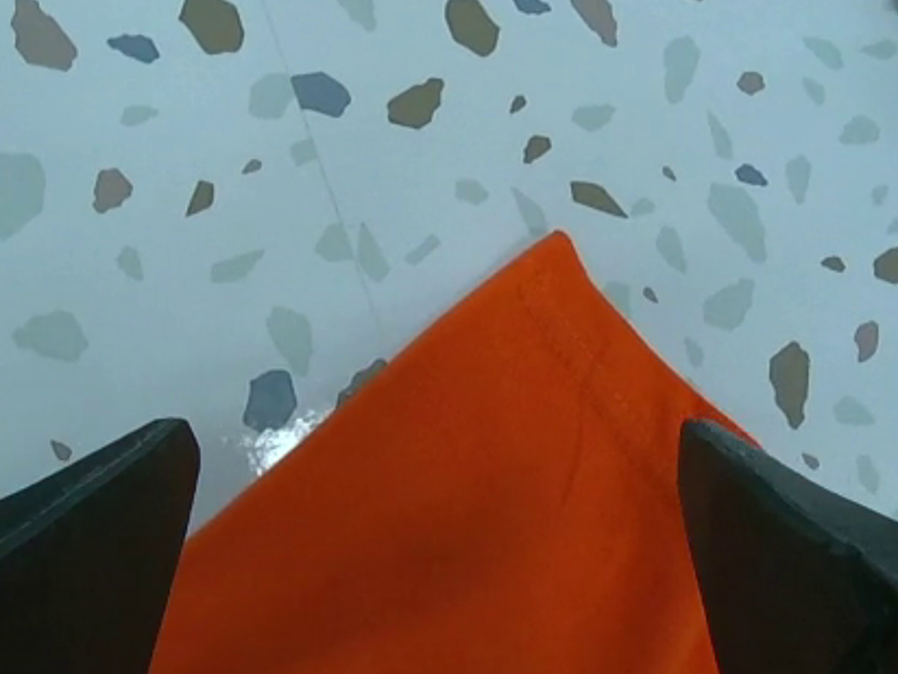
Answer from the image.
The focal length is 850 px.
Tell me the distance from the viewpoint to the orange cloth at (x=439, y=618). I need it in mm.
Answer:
202
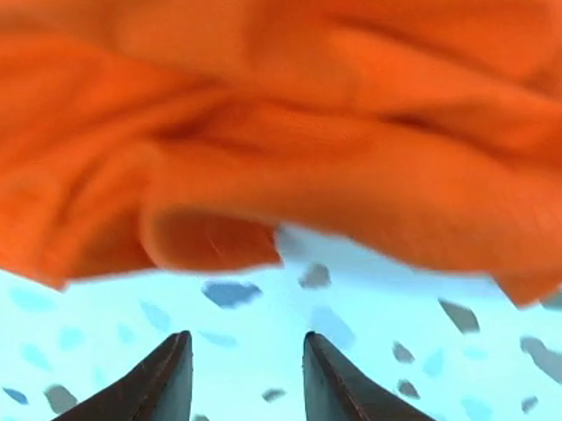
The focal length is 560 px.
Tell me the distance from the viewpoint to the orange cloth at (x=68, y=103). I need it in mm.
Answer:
159
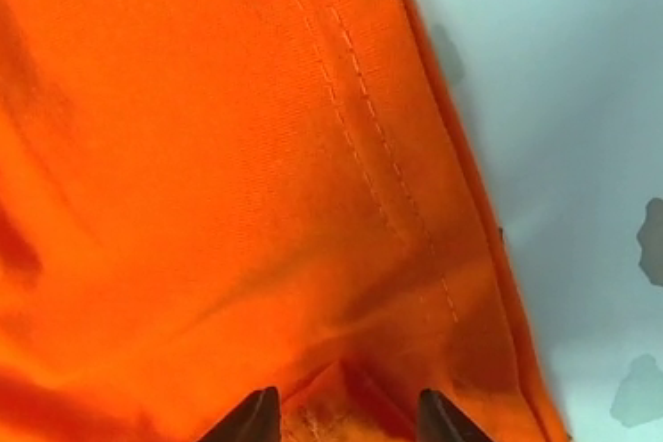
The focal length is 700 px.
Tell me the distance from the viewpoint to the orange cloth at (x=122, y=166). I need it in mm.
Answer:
145
